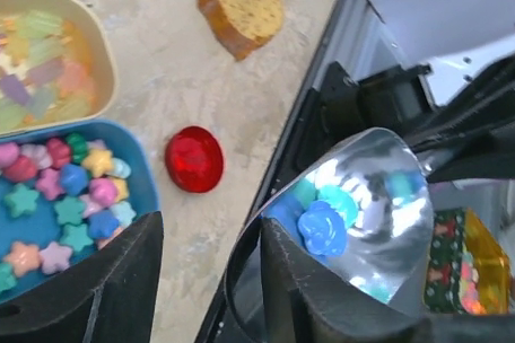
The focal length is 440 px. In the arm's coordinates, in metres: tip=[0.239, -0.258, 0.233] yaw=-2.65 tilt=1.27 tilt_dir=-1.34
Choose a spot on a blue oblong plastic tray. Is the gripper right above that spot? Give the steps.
Blue oblong plastic tray: at (37, 228)
Where the gripper would land: (29, 262)
Error right in the image ~ 0.005 m
Error up in the image ~ 0.024 m
Image right, in the arm's axes = (cos(yaw), sin(yaw)) = (cos(-2.65), sin(-2.65)) = (-0.882, -0.472)
Image up, in the arm's axes = (-sin(yaw), cos(yaw)) = (0.472, -0.882)
Move = error right * image right + error up * image up = 0.005 * (-0.882, -0.472) + 0.024 * (0.472, -0.882) = (0.007, -0.024) m
Target = tip + move = (0.239, -0.258) + (0.007, -0.024) = (0.246, -0.282) m
Distance to move = sqrt(0.007**2 + (-0.024)**2) = 0.025 m
Lined up (within 0.02 m)? 0.025 >= 0.02, so no
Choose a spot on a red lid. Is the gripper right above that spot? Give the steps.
Red lid: at (193, 152)
Where the gripper would land: (29, 262)
Error right in the image ~ 0.145 m
Error up in the image ~ 0.115 m
Image right, in the arm's axes = (cos(yaw), sin(yaw)) = (cos(-2.65), sin(-2.65)) = (-0.882, -0.472)
Image up, in the arm's axes = (-sin(yaw), cos(yaw)) = (0.472, -0.882)
Move = error right * image right + error up * image up = 0.145 * (-0.882, -0.472) + 0.115 * (0.472, -0.882) = (-0.074, -0.170) m
Target = tip + move = (0.239, -0.258) + (-0.074, -0.170) = (0.165, -0.428) m
Distance to move = sqrt((-0.074)**2 + (-0.170)**2) = 0.185 m
Lined up (within 0.02 m)? 0.185 >= 0.02, so no
